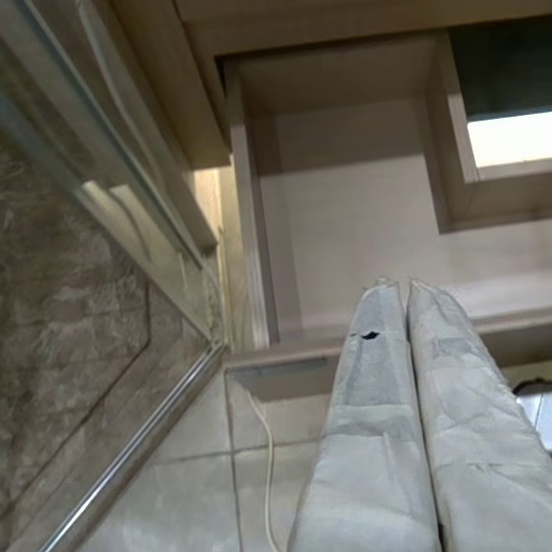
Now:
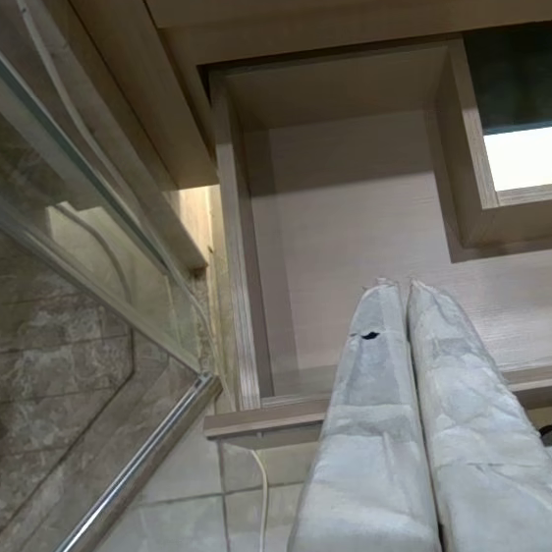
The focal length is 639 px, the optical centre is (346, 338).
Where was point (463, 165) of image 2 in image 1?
[449, 146]
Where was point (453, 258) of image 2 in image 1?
[441, 230]
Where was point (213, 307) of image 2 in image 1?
[223, 282]
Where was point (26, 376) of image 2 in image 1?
[50, 345]
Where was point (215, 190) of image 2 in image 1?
[227, 171]
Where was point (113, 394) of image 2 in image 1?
[130, 361]
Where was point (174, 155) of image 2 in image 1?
[191, 139]
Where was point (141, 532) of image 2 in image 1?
[157, 488]
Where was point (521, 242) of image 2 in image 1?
[502, 216]
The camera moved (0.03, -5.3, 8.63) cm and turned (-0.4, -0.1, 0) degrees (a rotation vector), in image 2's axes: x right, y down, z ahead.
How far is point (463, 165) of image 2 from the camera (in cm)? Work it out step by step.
Match in image 1: (449, 146)
Lens distortion: small
Without the rotation = (449, 146) rotated by (0.4, 0.1, 0) degrees = (450, 141)
Disparity in y = 141 − 165 = -24 px
Pixels from centre = 141 − 338 = -197 px
Depth = (focal length × move down − pixels from centre × move ahead) ÷ disparity = (639 × (-5.3) − (-197) × 8.63) ÷ (-24) = (-3386.7 − (-1700.11)) ÷ (-24) = -1686.59 ÷ (-24) = 70.3 cm
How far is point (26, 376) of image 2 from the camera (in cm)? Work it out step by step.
Match in image 1: (50, 345)
Lens distortion: small
Without the rotation = (50, 345) rotated by (0.4, 0.1, 0) degrees = (51, 341)
Disparity in y = 341 − 376 = -35 px
Pixels from centre = 341 − 338 = 3 px
Depth = (focal length × move down − pixels from centre × move ahead) ÷ disparity = (639 × (-5.3) − 3 × 8.63) ÷ (-35) = (-3386.7 − 25.89) ÷ (-35) = -3412.59 ÷ (-35) = 97.5 cm
